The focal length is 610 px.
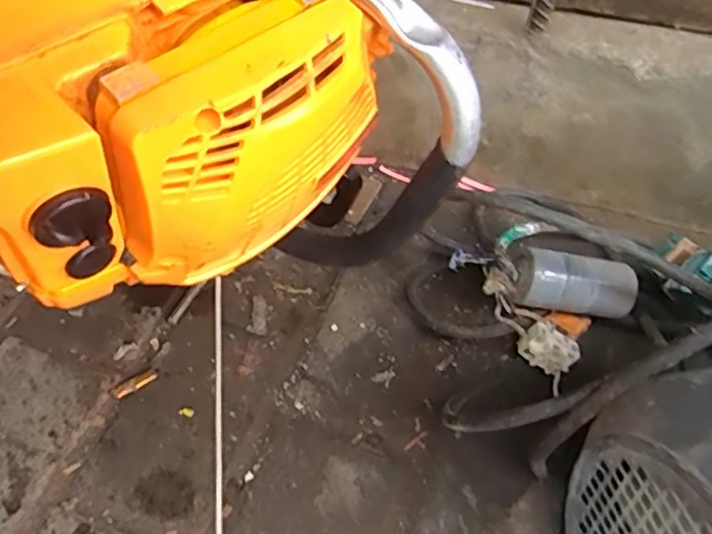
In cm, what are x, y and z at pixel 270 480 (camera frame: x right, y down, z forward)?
(-6.6, 16.6, 47.4)

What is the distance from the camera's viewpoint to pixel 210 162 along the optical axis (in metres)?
0.272

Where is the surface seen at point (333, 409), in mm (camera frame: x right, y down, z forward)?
(-19, 121, 516)

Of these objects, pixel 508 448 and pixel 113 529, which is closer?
pixel 113 529

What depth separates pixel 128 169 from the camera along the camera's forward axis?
0.262 meters

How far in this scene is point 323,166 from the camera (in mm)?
331

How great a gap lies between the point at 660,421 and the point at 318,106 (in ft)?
0.765

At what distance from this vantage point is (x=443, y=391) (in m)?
0.537

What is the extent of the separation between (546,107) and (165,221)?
1.515ft

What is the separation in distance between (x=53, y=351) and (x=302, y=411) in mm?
226

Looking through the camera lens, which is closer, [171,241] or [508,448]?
[171,241]

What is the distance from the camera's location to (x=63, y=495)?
458mm

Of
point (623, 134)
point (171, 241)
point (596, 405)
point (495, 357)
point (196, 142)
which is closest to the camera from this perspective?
point (196, 142)

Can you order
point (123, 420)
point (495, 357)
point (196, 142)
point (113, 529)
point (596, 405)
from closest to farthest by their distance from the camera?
point (196, 142)
point (596, 405)
point (113, 529)
point (123, 420)
point (495, 357)

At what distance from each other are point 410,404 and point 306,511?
0.125 metres

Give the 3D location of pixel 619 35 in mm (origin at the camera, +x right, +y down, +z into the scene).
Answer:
(252, -222, 585)

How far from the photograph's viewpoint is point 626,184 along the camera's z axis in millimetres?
669

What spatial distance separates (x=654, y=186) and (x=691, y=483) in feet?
1.511

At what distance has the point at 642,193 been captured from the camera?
67.1cm

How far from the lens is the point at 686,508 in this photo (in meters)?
0.287

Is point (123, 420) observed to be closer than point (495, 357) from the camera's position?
Yes

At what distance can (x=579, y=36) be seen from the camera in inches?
22.94

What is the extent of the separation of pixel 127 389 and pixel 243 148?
0.319 meters
